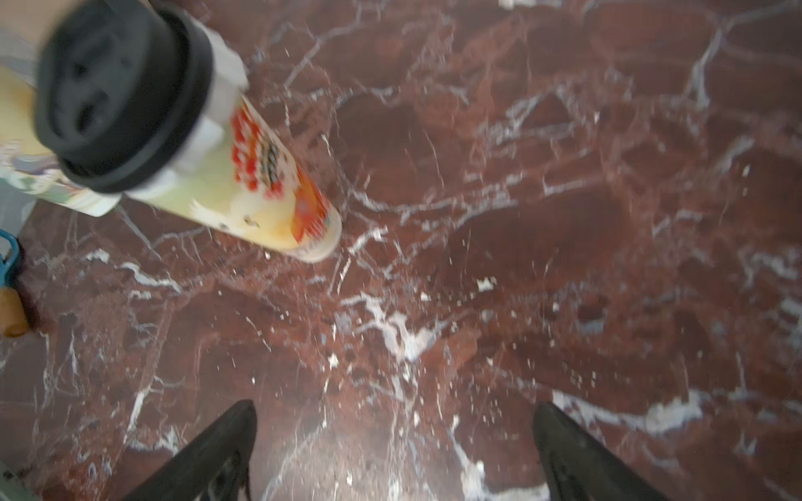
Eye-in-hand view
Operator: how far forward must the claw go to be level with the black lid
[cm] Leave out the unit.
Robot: 7.4
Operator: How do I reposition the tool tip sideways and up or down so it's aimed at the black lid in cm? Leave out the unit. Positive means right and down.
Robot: [-11.2, -10.1]
